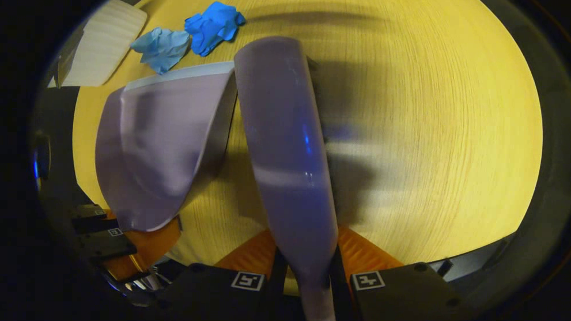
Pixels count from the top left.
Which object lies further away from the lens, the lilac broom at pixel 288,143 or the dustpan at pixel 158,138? My answer is the dustpan.
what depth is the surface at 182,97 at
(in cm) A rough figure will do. The surface at 182,97 sits about 15 cm away.
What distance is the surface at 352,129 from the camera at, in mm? I'd say 116 mm.
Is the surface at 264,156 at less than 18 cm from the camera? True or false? true
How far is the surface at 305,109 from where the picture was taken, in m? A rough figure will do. Roughly 0.08 m.
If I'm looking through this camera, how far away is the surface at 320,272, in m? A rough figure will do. Somewhere near 0.09 m.
